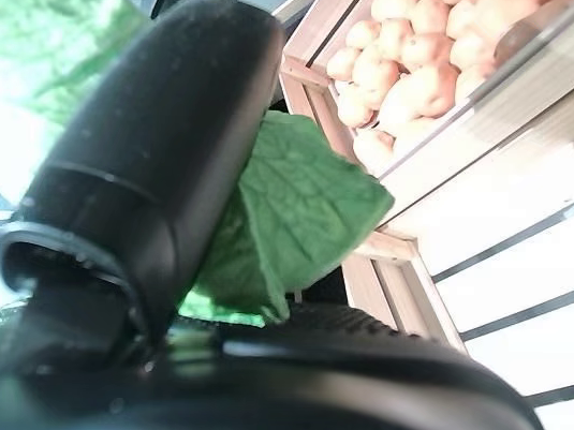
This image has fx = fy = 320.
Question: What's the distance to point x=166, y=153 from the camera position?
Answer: 5.8 centimeters.

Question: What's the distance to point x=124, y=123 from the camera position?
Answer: 5.7 centimeters.

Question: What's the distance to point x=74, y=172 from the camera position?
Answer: 5.1 centimeters.

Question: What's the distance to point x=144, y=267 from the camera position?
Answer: 5.2 centimeters.

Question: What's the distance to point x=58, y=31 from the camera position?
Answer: 8.0 centimeters.

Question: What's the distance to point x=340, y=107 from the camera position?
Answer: 59.6 centimeters.

